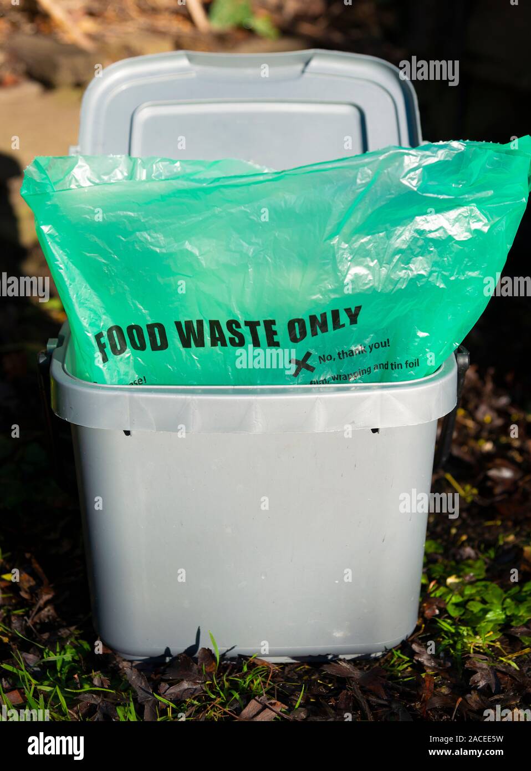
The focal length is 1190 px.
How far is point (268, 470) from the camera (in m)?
0.704
